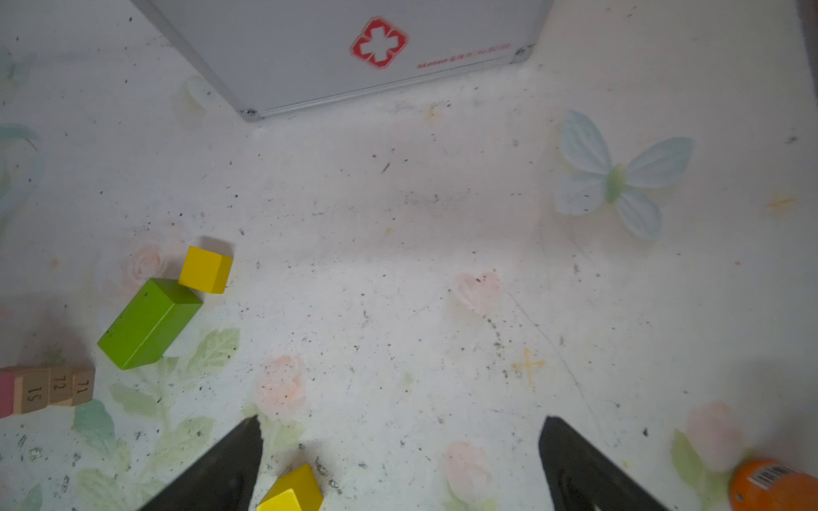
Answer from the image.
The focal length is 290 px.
- Measure the sideways offset of the yellow cube at <205, 270> from the jaws.
- left 15.5 centimetres
- Find: distance between gripper tips and the green bar at <140, 334>.
- ~22.9 centimetres
- Approach-axis distance from fingertips to the yellow cube at <205, 270>, please.
- ~14.6 centimetres
